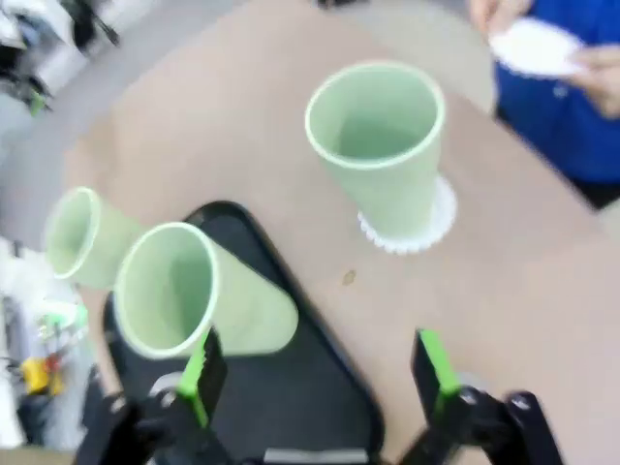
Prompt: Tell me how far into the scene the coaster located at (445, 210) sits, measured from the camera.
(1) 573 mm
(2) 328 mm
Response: (2)

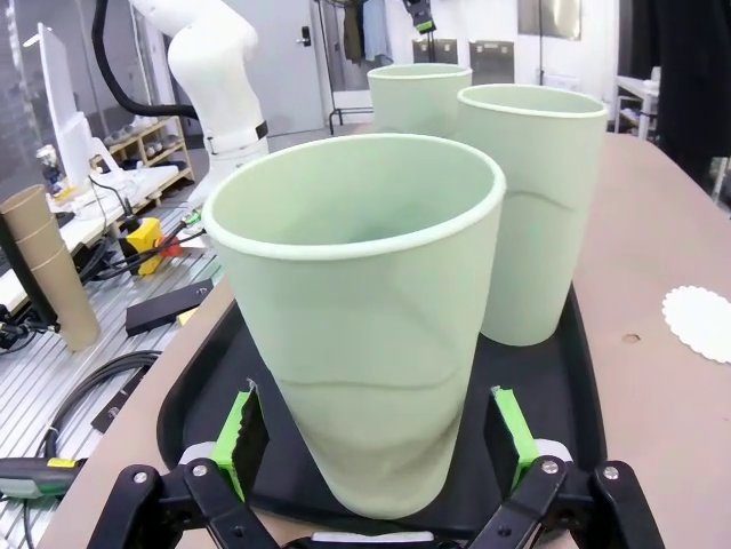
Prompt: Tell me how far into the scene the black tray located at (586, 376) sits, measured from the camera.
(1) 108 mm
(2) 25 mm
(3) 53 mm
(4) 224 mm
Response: (4)

